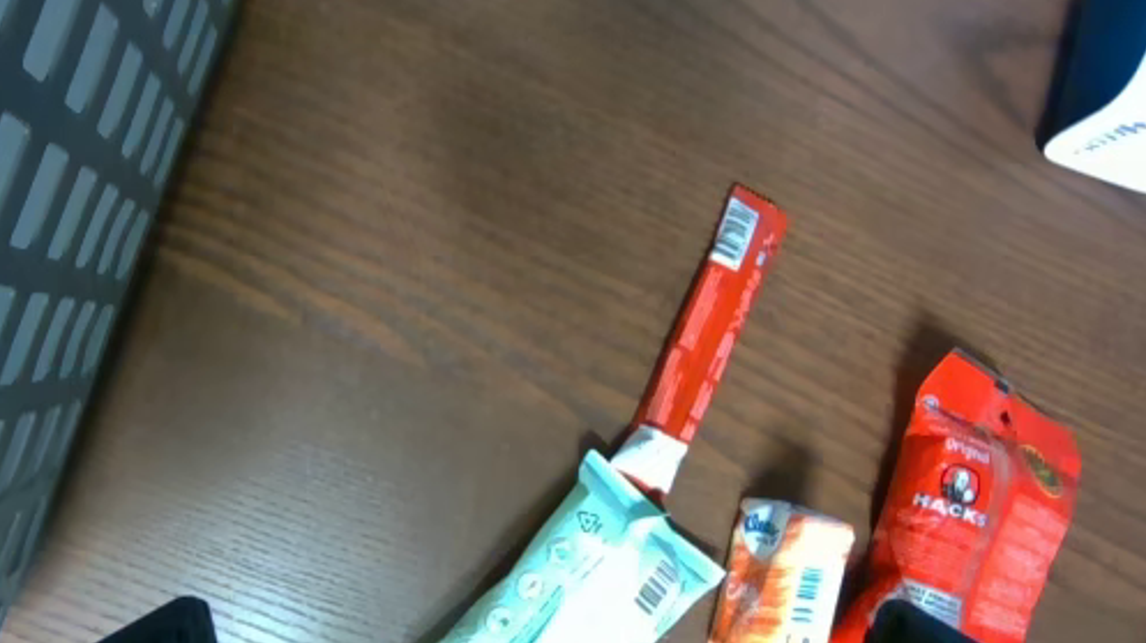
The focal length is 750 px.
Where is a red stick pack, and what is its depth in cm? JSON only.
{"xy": [750, 229], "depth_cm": 35.4}
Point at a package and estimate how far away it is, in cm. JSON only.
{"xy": [981, 494], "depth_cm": 33.3}
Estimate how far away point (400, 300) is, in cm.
33.4
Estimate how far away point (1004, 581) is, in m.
0.345
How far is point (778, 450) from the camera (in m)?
0.362
